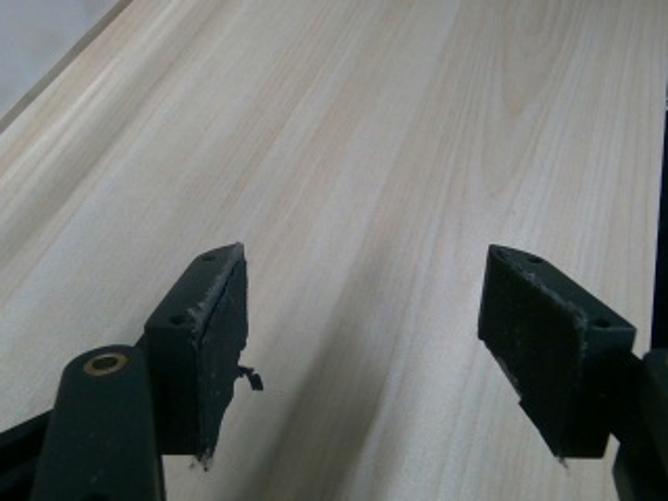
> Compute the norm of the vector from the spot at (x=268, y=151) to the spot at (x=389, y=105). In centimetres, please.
5.3 centimetres.
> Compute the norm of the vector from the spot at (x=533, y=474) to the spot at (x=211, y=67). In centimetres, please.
17.1 centimetres.
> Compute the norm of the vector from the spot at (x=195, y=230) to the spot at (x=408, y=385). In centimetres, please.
8.0 centimetres.
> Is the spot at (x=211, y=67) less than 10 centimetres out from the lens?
No.
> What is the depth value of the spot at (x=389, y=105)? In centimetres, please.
17.6 centimetres.
